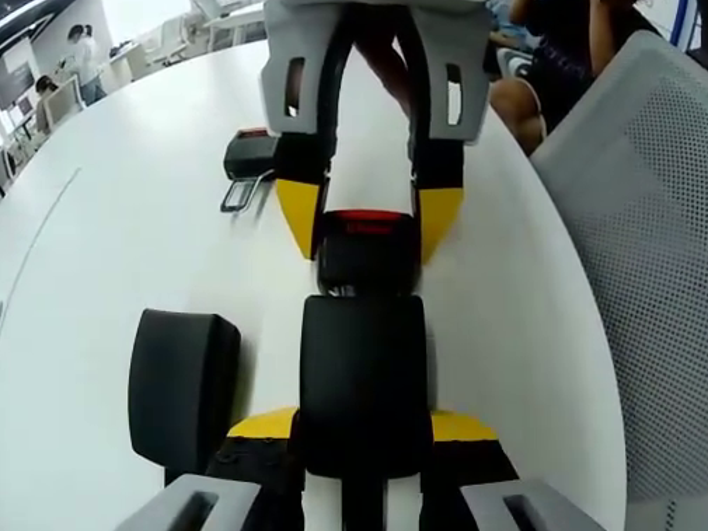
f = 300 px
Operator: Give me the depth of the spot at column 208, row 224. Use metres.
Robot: Somewhere near 0.191 metres.
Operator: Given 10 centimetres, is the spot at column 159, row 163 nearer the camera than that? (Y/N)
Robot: N
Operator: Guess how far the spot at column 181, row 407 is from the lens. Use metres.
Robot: About 0.103 metres from the camera.
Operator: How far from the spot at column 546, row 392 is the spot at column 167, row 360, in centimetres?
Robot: Around 19.1 centimetres, point to point.
